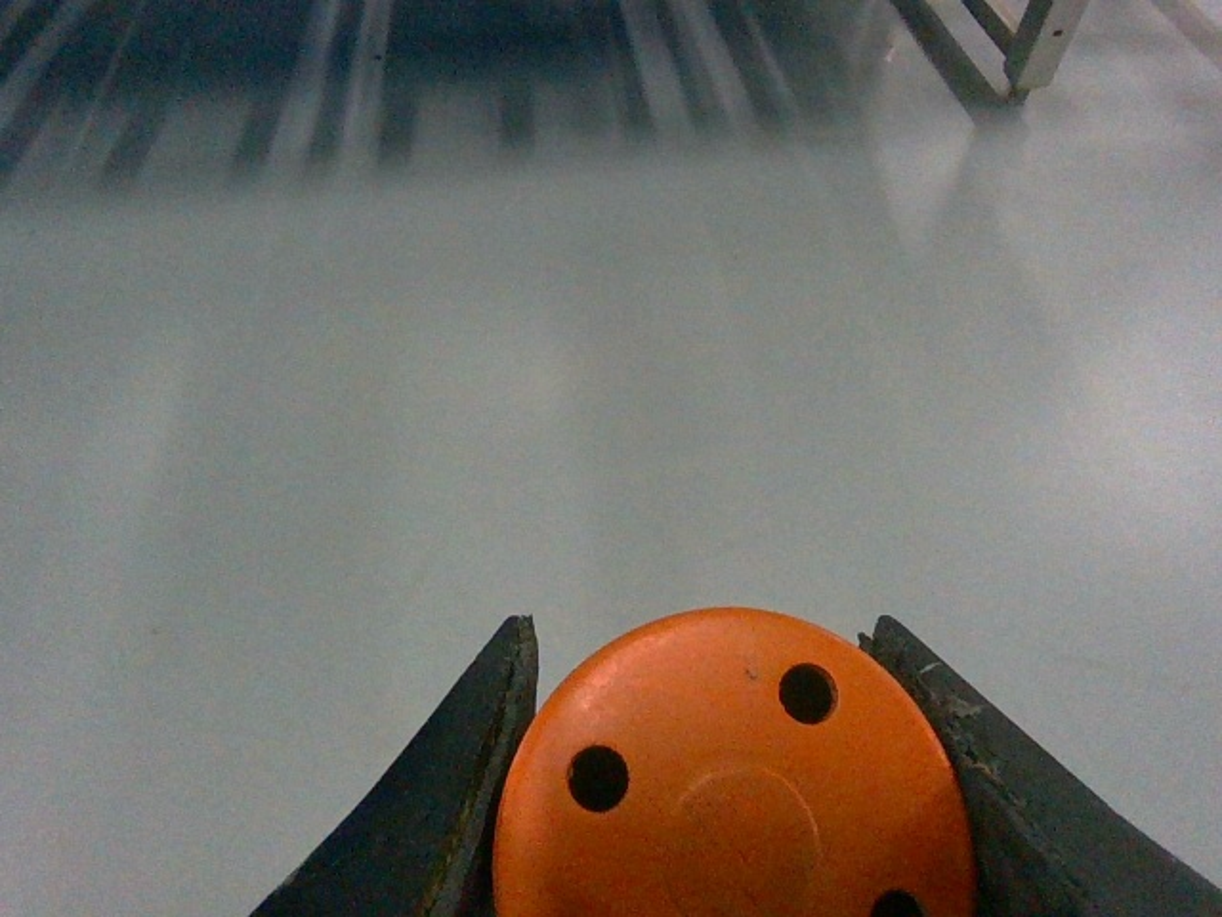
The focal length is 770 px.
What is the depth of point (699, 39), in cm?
127.2
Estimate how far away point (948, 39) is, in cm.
126.1
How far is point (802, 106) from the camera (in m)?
1.15
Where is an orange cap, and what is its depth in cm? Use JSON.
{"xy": [728, 765], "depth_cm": 7.2}
